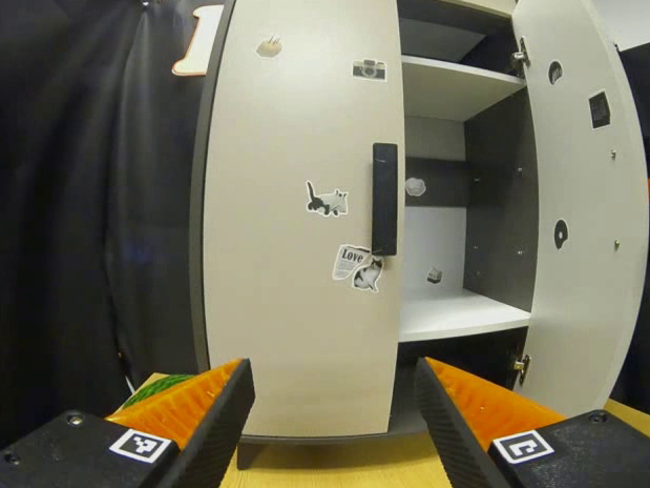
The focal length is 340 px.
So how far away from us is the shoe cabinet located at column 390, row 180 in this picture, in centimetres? Somewhere near 36 centimetres.
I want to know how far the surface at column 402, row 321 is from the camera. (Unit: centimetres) It's about 50 centimetres away.
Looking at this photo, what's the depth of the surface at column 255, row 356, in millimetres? Close to 410 millimetres.
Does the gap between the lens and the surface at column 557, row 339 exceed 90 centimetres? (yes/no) No.
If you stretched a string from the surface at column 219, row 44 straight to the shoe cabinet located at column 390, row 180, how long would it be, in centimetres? I'd say 31 centimetres.
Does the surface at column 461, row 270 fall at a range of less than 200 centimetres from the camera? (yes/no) Yes.
